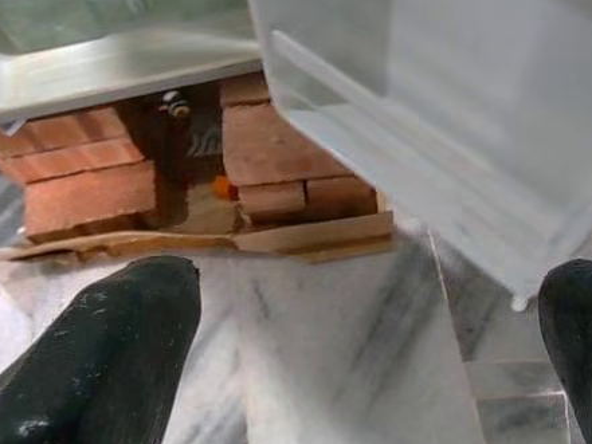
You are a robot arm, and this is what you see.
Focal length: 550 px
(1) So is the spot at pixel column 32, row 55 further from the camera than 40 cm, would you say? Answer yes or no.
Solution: Yes.
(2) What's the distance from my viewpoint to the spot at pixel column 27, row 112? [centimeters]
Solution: 71.8 cm.
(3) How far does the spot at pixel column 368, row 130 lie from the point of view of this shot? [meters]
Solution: 0.547 m.
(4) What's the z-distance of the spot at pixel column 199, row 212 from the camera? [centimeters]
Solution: 87.6 cm.
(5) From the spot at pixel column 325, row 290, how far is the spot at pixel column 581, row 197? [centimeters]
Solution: 47.9 cm.
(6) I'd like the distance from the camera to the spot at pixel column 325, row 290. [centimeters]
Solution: 81.6 cm.
